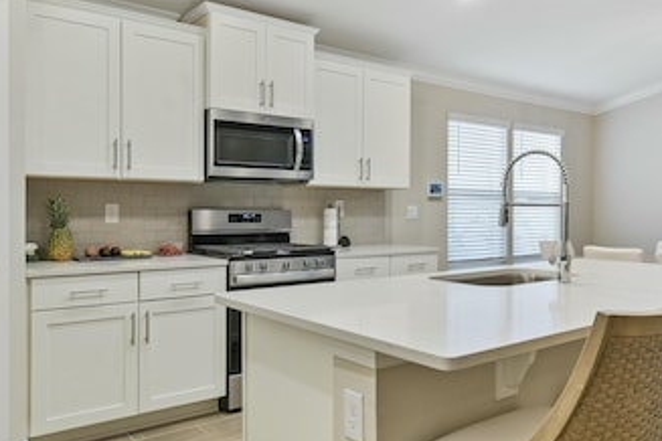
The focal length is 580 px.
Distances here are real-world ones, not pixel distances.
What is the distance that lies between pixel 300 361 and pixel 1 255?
5.25ft

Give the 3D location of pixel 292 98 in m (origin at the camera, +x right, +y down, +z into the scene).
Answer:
(-0.25, -0.83, 3.91)

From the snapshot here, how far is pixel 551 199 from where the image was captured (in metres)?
6.41

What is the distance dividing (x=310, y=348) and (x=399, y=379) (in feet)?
1.05

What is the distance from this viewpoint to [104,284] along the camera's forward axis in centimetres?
306

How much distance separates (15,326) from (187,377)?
95 cm

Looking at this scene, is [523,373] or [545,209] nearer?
[523,373]

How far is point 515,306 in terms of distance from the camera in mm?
1762

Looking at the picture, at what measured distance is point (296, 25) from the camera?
3904 millimetres

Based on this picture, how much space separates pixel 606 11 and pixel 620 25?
0.39 meters

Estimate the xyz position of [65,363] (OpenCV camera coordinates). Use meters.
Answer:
(-1.29, 0.69, 2.96)

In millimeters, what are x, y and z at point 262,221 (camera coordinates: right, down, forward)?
(-478, 0, 4180)

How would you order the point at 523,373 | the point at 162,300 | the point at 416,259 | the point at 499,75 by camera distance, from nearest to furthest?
the point at 523,373, the point at 162,300, the point at 416,259, the point at 499,75

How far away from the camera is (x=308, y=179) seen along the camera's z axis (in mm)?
4036

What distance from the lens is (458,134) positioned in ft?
18.3

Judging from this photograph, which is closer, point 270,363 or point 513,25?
point 270,363

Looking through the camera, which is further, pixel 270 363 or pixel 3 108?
pixel 3 108

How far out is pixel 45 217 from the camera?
11.3 ft

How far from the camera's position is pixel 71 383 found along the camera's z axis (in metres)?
2.98

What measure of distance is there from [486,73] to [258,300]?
4378mm

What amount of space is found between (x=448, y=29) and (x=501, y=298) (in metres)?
3.13

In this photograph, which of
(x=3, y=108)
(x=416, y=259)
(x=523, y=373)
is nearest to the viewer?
(x=523, y=373)

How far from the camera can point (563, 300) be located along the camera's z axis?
74.5 inches
